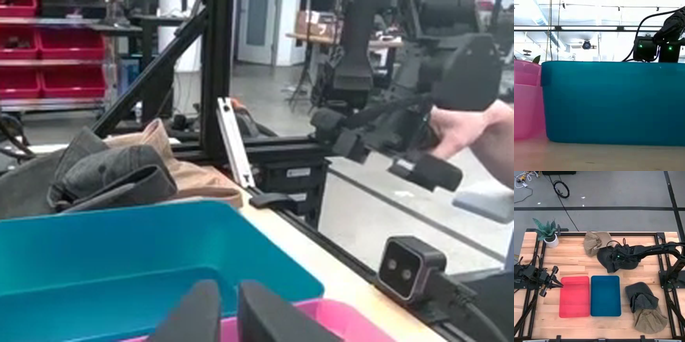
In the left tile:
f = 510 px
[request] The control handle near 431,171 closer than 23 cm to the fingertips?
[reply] no
